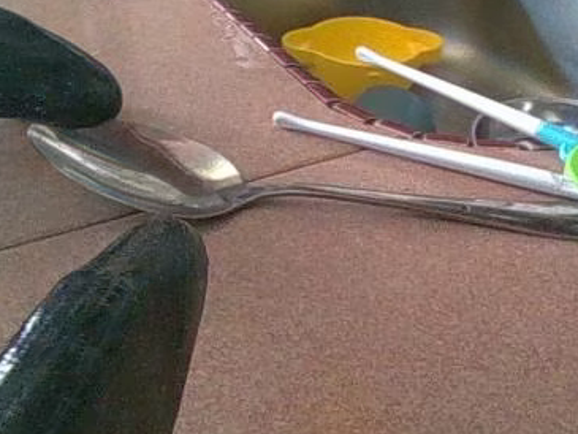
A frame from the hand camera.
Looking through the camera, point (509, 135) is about 24.3 cm away.
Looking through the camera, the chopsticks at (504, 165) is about 21.7 cm away.
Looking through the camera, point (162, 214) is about 21.0 cm away.
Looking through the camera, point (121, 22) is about 35.0 cm away.
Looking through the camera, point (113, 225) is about 20.9 cm away.
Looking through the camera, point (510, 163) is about 21.7 cm away.
